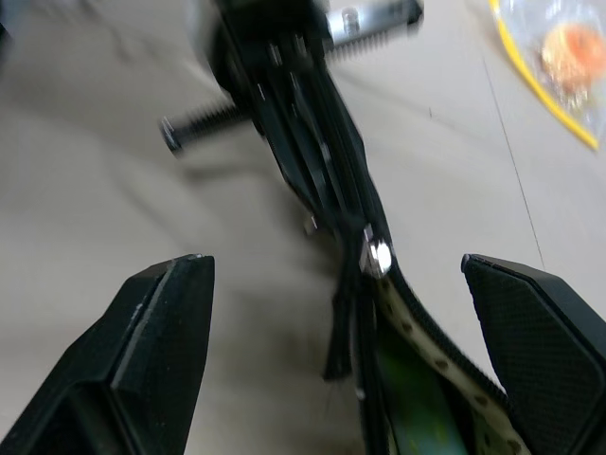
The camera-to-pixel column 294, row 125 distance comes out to 0.15 meters.
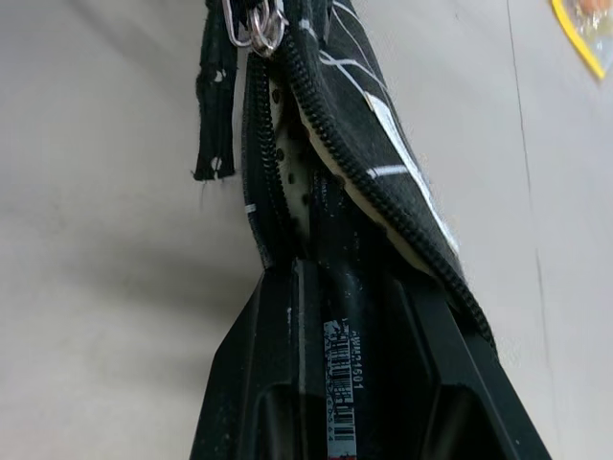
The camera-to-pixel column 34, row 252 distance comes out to 0.13 meters.
